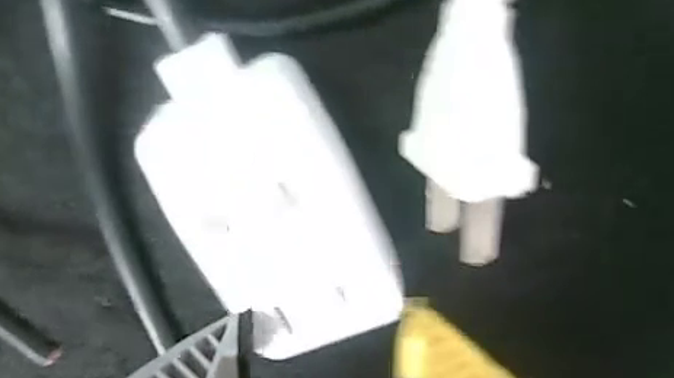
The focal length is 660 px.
The outlet socket at 268,205 width? Tell me briefly.
Answer:
roughly 3.4 centimetres
What distance is the loose plug at 473,111 from the camera at? Tell me briefly.
Answer:
Approximately 10.3 centimetres.
What is the distance between the loose plug at 473,111 and the outlet socket at 268,205, measured point to point? Tell me briefly.
Answer:
I get 3.7 centimetres.
The outlet socket at 268,205: how long? Tell me briefly.
Answer:
close to 5.9 centimetres
